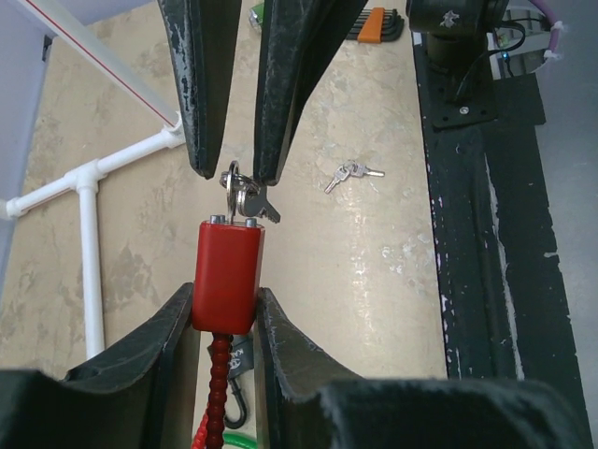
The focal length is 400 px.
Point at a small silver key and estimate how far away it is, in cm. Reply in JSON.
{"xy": [343, 172], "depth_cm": 51.8}
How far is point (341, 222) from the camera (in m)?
0.50
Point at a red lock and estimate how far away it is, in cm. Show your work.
Pixel: (230, 242)
Endpoints: (222, 333), (232, 223)
Size in the image = √((232 - 222)² + (333 - 223)²) = 110 px
Actual size ≈ 3.0 cm
Depth = focal length × actual size / size in the image = 400 × 3.0 / 110 = 10.9 cm
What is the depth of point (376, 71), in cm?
53.9
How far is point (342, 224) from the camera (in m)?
0.50
